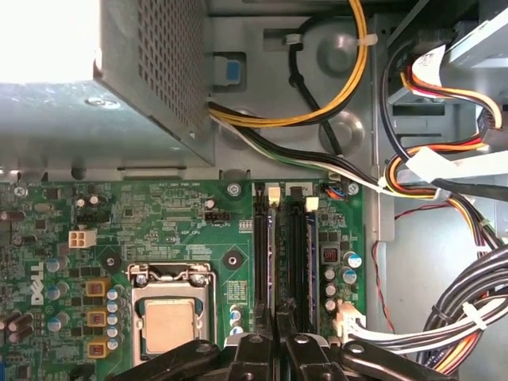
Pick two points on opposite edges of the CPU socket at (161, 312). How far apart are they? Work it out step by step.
Physical size ~ 5.0 cm
Edge pixels: (132, 314), (216, 309)
Apparent size = sqrt((216 - 132)**2 + (314 - 309)**2) = 84 px
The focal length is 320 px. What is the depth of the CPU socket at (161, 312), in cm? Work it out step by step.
Distance from the camera = focal length * physical size / apparent size = 320 * 5.0 / 84 = 19.0 cm
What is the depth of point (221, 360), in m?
0.097
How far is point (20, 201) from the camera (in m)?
0.193
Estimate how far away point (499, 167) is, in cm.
10.1
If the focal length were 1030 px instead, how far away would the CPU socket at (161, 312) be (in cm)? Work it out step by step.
Distance from the camera = focal length * physical size / apparent size = 1030 * 5.0 / 84 = 61.3 cm
